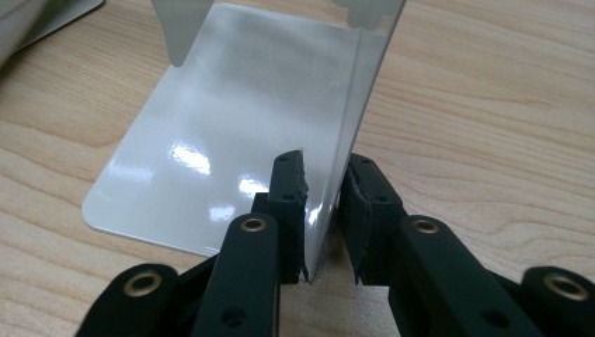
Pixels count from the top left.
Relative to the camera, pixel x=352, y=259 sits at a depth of 8.3cm.
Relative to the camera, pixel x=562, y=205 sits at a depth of 11.8cm.
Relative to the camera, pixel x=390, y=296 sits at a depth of 7.4cm.
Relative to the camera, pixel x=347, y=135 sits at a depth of 10.4cm.
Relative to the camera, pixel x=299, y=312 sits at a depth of 9.4cm.
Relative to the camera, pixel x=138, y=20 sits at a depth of 16.4cm.
